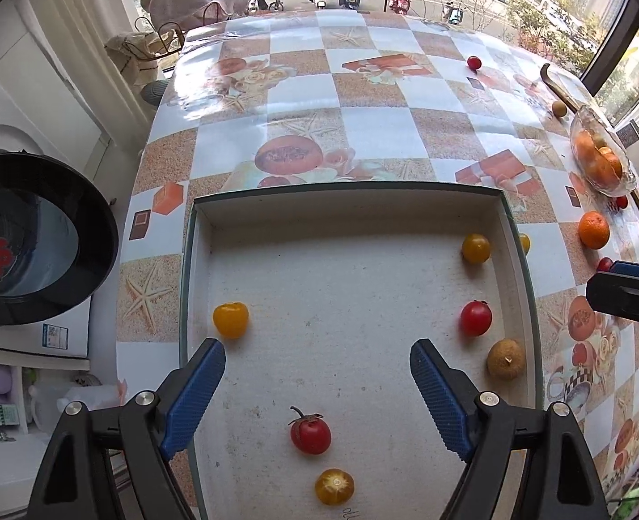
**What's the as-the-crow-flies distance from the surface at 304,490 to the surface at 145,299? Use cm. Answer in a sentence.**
The 3D distance between the surface at 304,490 and the surface at 145,299 comes to 16.9 cm.

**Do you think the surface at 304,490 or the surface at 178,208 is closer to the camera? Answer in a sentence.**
For the surface at 304,490 versus the surface at 178,208, closer to the camera is the surface at 304,490.

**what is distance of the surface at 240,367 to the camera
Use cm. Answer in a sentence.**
Along the camera's viewing axis, the surface at 240,367 is 15.4 cm out.

